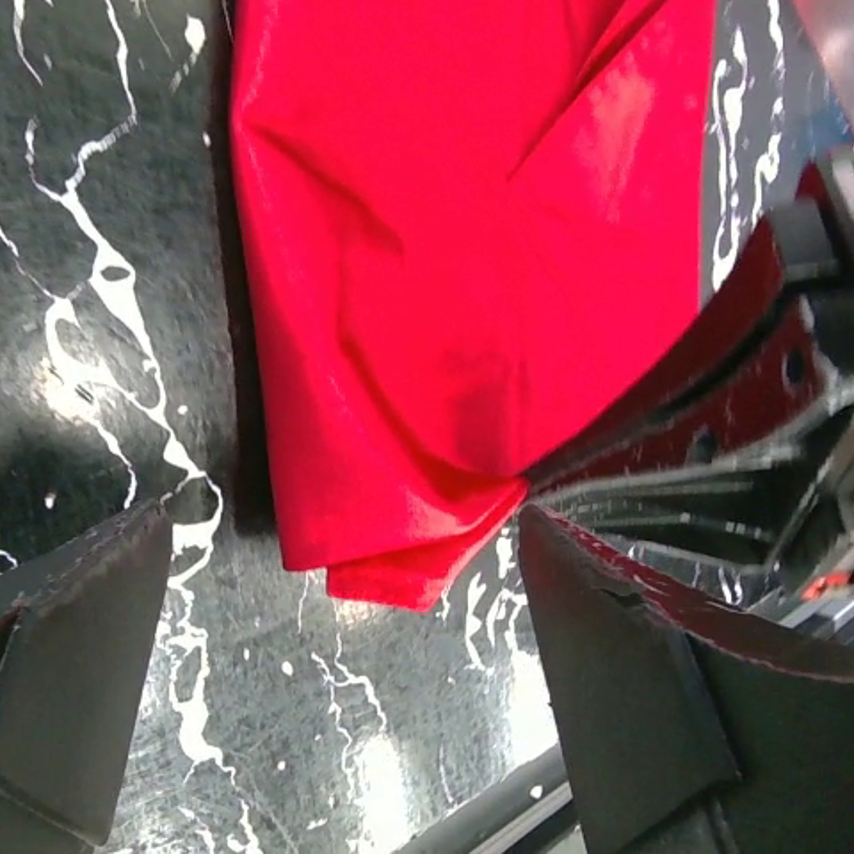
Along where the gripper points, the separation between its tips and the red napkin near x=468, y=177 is 5.0 inches.
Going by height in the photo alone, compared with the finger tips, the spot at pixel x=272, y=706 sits lower.
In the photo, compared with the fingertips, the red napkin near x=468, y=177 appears higher.
